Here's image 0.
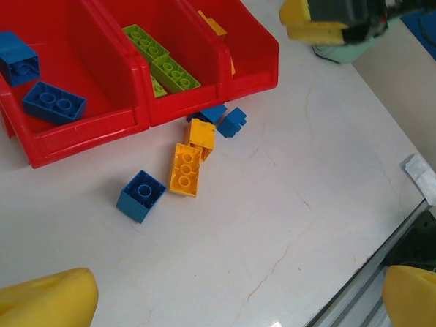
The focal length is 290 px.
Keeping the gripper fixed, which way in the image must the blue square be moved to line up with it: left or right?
right
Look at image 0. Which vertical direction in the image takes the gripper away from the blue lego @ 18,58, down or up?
down
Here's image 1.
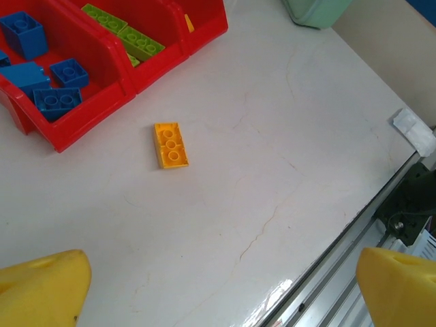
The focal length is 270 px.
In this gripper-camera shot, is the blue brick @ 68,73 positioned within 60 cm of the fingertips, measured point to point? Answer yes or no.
Yes
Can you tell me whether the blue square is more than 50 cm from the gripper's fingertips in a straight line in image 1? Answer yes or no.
No
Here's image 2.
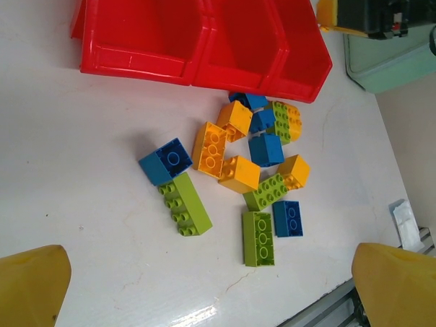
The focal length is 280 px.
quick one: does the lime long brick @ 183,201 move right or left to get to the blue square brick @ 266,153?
right
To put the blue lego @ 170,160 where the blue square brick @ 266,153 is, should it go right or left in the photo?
right
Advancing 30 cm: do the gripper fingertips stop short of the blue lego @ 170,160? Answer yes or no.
No
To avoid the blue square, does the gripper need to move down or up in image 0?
down
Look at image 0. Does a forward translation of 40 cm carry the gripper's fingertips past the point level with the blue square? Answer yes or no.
Yes
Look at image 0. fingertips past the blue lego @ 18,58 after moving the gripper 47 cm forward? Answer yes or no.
Yes
